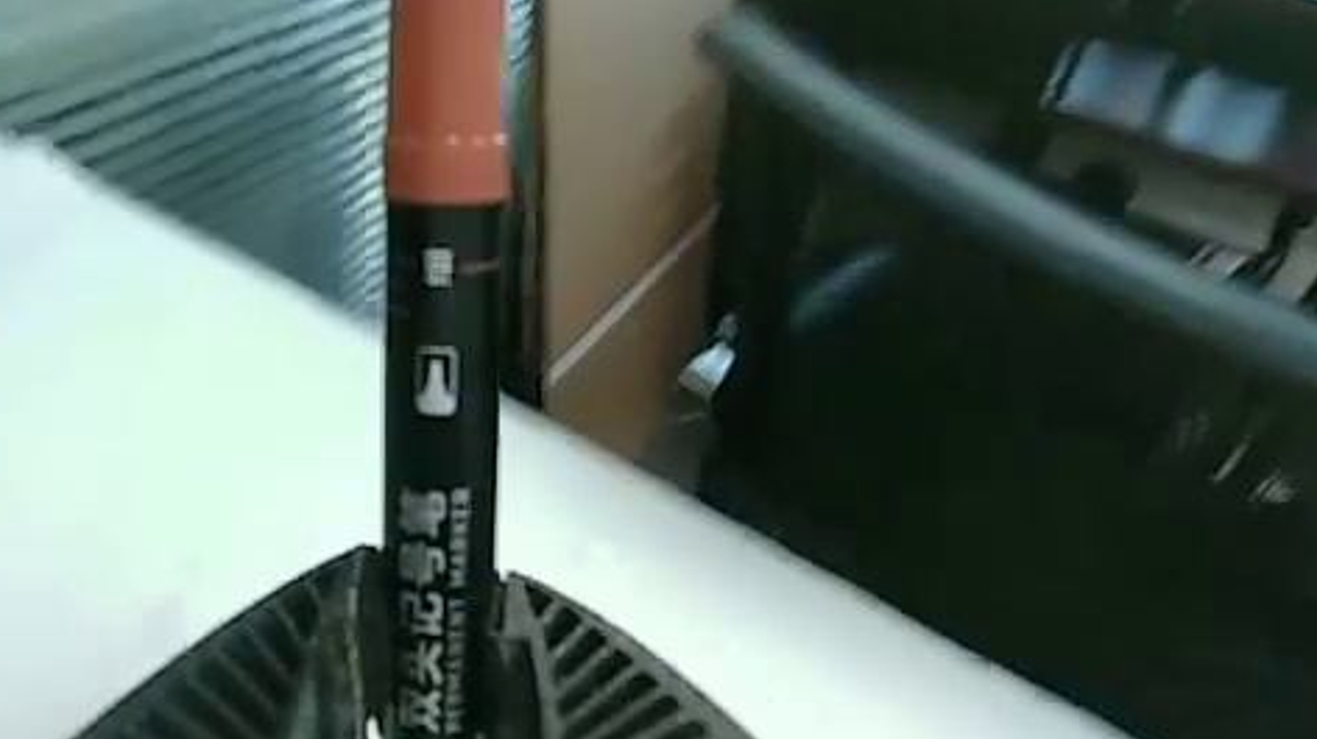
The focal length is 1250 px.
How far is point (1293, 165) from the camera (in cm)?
128.8
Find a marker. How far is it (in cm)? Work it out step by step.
Position in the image: (445, 96)
Edges: (386, 458), (494, 459)
Apparent size = sqrt((494 - 386)^2 + (459 - 458)^2) = 108 px
Real size: about 1.1 cm
Distance from the camera = focal length * real size / apparent size = 1250 * 1.1 / 108 = 12.7 cm
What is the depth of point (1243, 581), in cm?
59.1
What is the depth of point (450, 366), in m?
0.126
